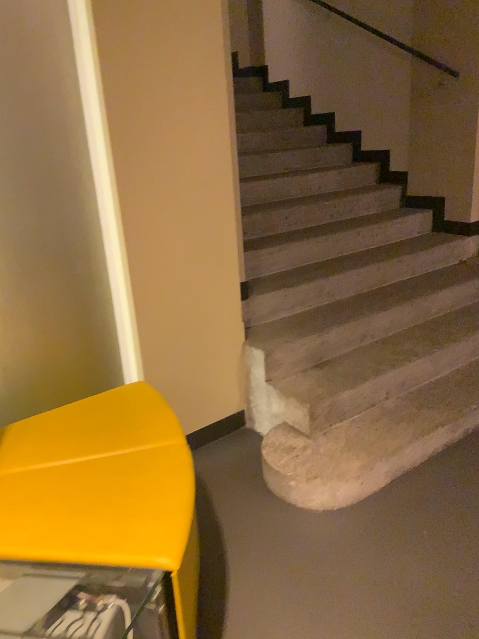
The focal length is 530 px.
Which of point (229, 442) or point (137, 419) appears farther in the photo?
point (229, 442)

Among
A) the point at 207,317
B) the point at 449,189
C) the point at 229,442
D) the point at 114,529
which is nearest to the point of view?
the point at 114,529

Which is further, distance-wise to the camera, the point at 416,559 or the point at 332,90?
the point at 332,90

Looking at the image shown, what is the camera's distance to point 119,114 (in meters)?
1.96

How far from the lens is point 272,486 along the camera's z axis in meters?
2.16

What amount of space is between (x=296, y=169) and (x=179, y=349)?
7.08 feet

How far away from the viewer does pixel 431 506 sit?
2045 mm

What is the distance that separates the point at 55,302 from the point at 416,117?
2.99 metres

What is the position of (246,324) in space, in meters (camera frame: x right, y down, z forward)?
(0.04, 0.06, 2.68)

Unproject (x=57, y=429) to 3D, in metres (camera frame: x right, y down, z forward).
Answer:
(-0.61, 0.39, 1.78)

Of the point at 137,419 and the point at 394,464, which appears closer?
the point at 137,419

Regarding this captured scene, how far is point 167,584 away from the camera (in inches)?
49.1

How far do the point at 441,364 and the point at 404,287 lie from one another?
2.29 feet

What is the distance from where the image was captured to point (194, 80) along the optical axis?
2.11m

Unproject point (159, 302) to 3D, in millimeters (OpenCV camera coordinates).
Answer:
(-336, -45, 2262)

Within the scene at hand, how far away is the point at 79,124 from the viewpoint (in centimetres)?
203

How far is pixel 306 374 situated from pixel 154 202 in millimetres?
1056

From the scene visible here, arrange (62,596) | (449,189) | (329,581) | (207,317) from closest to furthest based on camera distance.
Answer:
(62,596) → (329,581) → (207,317) → (449,189)

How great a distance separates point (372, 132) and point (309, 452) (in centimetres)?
299

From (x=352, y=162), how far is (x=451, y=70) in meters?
1.00

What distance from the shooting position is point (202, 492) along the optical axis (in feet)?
7.27

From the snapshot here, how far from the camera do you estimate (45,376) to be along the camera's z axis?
85.1 inches

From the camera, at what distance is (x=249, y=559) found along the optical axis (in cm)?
185
